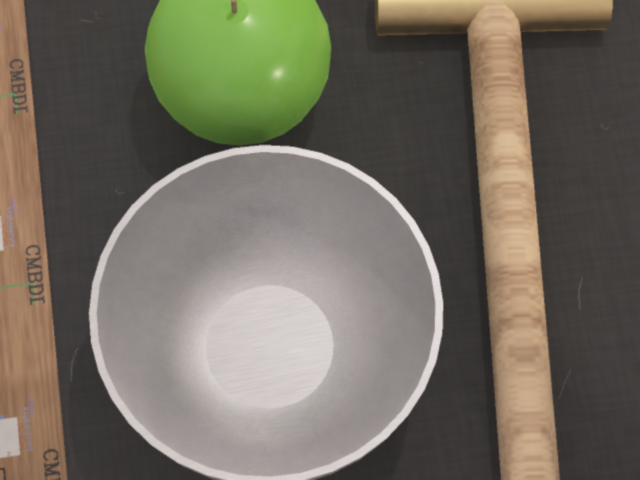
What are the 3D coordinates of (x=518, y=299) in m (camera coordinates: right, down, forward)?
(0.086, 0.026, 0.640)

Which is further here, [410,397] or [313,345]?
[313,345]

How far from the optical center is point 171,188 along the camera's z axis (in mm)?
623

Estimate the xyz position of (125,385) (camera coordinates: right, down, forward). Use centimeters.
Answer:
(-8.1, 6.0, 61.1)

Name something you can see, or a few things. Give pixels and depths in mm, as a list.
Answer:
- bowl [266, 314]: 659 mm

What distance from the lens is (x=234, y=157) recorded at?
62.4 cm

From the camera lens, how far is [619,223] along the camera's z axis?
680 mm

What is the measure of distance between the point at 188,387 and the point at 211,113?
0.394 ft

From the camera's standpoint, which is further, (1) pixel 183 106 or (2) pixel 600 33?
(2) pixel 600 33

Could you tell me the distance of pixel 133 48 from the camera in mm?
708

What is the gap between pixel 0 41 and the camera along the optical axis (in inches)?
62.14

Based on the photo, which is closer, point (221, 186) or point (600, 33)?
point (221, 186)

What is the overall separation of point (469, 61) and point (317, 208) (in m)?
0.117

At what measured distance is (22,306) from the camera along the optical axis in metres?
1.479

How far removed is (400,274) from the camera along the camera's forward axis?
63.6 centimetres

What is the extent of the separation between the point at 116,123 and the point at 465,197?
16.8 centimetres

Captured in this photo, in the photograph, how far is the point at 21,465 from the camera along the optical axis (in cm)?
142.5

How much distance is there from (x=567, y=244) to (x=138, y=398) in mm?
209
